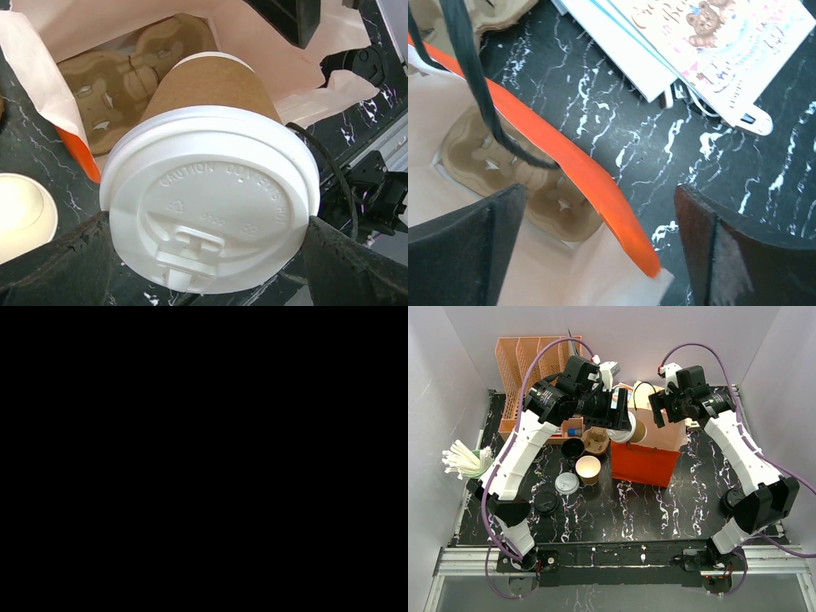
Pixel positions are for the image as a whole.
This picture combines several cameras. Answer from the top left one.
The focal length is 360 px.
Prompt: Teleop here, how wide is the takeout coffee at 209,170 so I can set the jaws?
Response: 8.1 centimetres.

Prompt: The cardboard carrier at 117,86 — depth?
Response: 42.4 centimetres.

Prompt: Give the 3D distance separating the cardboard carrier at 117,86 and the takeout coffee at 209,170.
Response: 33.8 centimetres.

